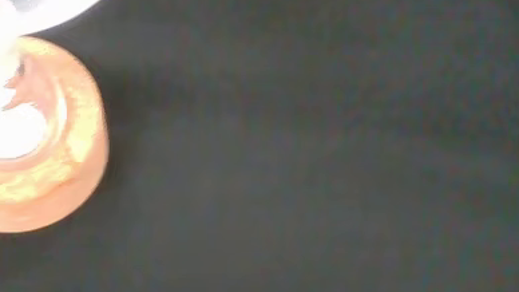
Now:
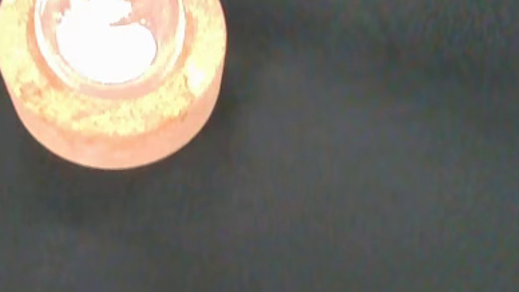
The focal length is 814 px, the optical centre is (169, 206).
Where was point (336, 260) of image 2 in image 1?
[217, 290]
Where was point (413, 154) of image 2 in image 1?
[276, 194]
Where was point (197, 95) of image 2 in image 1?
[80, 162]
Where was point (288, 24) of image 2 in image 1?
[162, 95]
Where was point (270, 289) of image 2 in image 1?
out of view
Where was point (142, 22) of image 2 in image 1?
[31, 104]
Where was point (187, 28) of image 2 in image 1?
[69, 107]
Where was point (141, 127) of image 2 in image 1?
[33, 193]
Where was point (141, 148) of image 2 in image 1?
[38, 211]
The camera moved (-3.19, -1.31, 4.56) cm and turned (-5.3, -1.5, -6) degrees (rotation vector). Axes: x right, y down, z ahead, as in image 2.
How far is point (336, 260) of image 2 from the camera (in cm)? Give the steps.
Same point in image 1: (217, 290)
Lens distortion: small
With the camera's turn undone = (217, 290) rotated by (5.3, 1.5, 6) degrees = (233, 220)
Parallax in x = 233 - 336 = -103 px
Pixels from centre = 233 - 169 = 64 px
Depth = (focal length * move right - pixels from centre * move ahead) / parallax = (814 * (-3.19) - 64 * 4.56) / (-103) = (-2596.66 - 291.84) / (-103) = -2888.5 / (-103) = 28.0 cm
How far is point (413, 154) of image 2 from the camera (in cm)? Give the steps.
Same point in image 1: (276, 194)
Lens distortion: small
With the camera's turn undone = (276, 194) rotated by (5.3, 1.5, 6) degrees = (303, 131)
Parallax in x = 303 - 413 = -110 px
Pixels from centre = 303 - 169 = 134 px
Depth = (focal length * move right - pixels from centre * move ahead) / parallax = (814 * (-3.19) - 134 * 4.56) / (-110) = (-2596.66 - 611.04) / (-110) = -3207.7 / (-110) = 29.2 cm
